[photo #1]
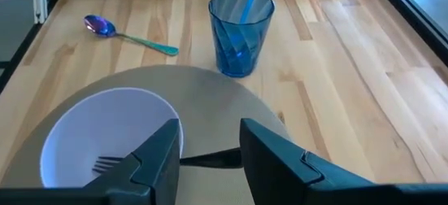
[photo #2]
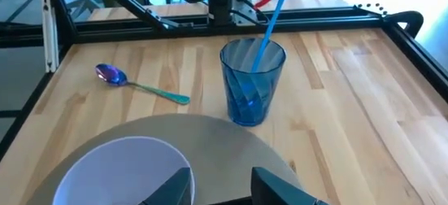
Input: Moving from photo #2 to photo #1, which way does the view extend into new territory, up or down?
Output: down
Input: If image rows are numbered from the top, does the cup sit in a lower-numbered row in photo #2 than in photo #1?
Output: no
